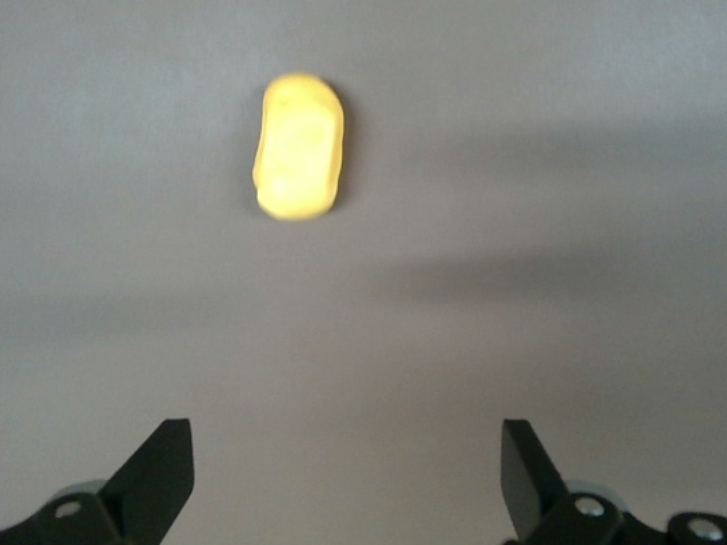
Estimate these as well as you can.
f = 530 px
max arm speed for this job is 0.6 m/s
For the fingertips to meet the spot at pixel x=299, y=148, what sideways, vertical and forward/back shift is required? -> You'd move 4.0 cm left, 11.3 cm up and 16.4 cm forward.
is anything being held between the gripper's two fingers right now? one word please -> no
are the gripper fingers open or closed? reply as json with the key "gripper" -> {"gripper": "open"}
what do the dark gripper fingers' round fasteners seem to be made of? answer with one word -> metal
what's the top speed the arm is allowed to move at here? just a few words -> 0.6 m/s at most
